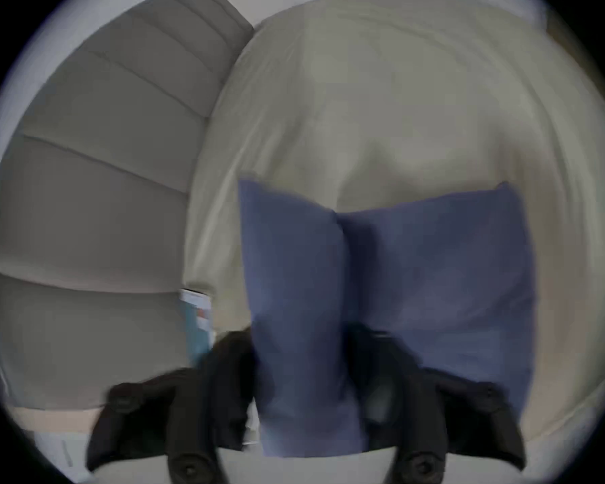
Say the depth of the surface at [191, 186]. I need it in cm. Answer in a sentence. The surface at [191, 186] sits 28.3 cm from the camera.
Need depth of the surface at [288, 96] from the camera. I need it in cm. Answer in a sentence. Seen from the camera, the surface at [288, 96] lies at a depth of 21.4 cm.
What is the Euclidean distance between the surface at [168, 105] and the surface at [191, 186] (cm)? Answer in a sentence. From the surface at [168, 105] to the surface at [191, 186] it is 16.3 cm.
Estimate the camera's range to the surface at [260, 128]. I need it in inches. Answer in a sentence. Relative to the camera, the surface at [260, 128] sits at a depth of 8.9 in.
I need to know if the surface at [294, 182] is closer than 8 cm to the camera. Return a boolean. false
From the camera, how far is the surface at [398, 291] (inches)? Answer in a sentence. From where the picture was taken, the surface at [398, 291] is about 4.7 in away.
